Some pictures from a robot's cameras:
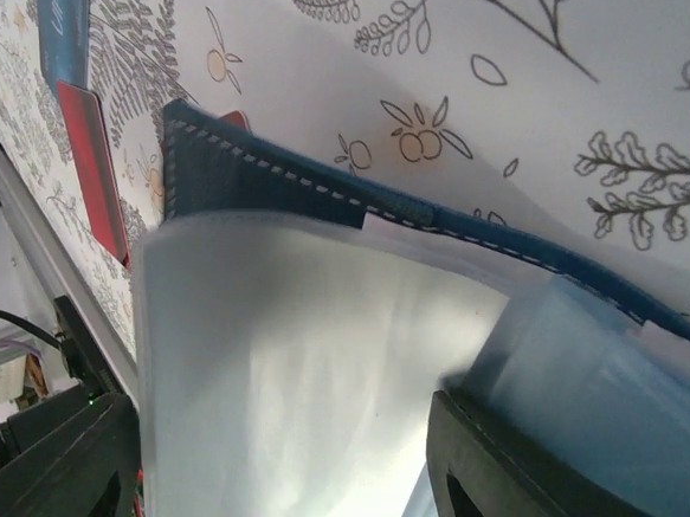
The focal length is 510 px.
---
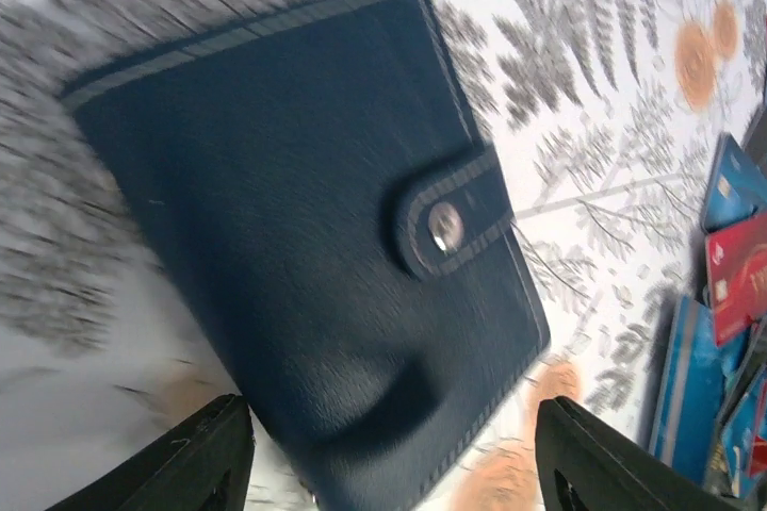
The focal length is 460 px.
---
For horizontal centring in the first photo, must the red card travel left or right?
right
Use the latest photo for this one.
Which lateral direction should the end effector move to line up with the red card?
right
